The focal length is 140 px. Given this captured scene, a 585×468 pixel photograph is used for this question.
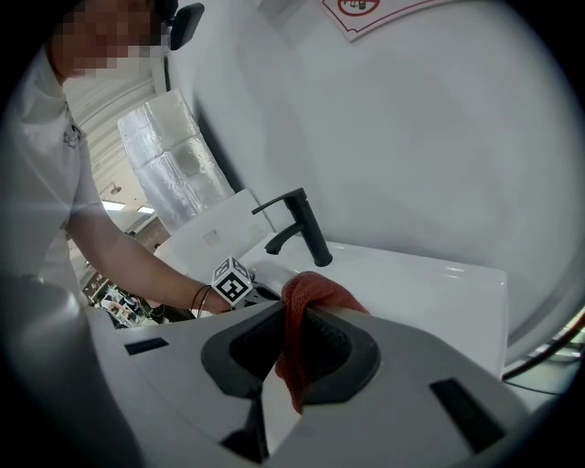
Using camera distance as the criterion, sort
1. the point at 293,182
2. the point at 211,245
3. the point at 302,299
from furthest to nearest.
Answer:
the point at 211,245
the point at 293,182
the point at 302,299

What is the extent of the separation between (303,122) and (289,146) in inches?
3.11

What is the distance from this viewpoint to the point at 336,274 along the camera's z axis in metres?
0.288

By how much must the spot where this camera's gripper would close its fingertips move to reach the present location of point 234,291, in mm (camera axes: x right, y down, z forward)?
(-119, 66, 164)

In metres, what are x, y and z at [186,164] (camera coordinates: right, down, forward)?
(-0.462, -0.302, 0.470)

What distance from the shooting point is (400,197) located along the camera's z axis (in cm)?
20.1

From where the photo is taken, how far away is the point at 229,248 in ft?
1.843

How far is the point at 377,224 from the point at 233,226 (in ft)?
1.723

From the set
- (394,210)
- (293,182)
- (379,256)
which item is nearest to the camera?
(394,210)

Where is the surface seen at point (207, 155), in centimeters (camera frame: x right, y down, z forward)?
(-38.6, -35.4, 51.0)

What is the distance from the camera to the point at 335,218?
1.150 ft

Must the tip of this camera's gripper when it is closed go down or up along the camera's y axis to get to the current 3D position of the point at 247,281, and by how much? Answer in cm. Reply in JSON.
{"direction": "down", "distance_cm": 4.8}

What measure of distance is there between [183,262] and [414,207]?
0.718 meters

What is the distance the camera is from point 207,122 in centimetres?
51.5

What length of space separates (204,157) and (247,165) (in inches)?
8.93

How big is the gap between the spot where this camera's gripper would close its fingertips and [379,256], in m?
0.244

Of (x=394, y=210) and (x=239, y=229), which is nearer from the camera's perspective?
(x=394, y=210)

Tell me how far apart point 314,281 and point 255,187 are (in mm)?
521

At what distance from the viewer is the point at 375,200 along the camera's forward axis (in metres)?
0.244

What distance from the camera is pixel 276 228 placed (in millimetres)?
634

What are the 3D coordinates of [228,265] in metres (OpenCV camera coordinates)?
(-0.138, 0.065, 0.278)

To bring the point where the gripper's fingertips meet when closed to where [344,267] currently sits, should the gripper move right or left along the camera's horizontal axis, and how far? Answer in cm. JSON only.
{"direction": "right", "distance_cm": 11.9}

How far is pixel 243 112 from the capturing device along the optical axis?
33.7cm

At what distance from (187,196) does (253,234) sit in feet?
1.100

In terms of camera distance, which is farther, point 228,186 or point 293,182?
point 228,186

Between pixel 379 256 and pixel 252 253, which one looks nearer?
pixel 379 256

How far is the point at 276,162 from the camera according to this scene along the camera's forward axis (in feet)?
1.252
